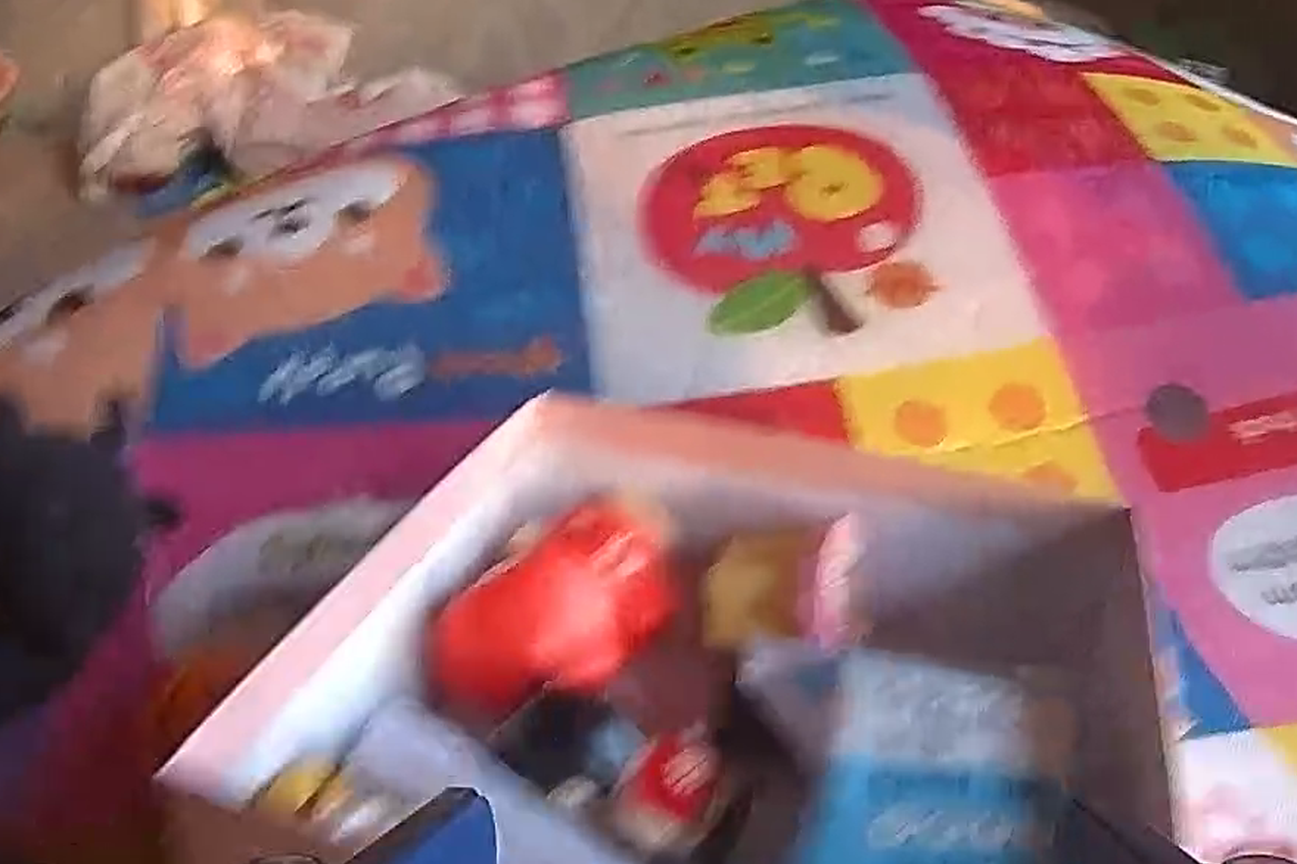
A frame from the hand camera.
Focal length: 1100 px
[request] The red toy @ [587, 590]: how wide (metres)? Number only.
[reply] 0.043
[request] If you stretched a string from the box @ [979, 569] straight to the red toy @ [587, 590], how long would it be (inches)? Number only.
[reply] 4.7
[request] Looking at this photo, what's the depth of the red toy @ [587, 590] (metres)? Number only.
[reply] 0.293
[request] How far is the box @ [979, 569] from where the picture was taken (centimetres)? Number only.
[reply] 33.1
